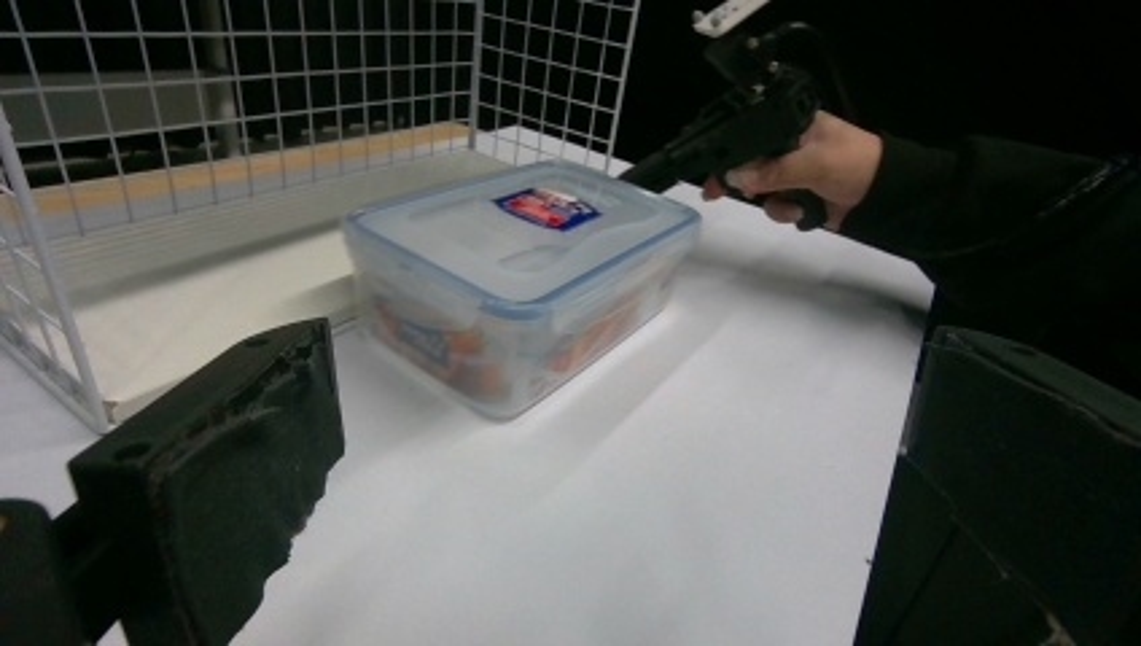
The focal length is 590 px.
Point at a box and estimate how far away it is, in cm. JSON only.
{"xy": [518, 262], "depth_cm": 27.4}
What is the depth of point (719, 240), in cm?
52.1
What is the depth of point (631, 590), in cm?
21.2
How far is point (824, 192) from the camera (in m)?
0.403
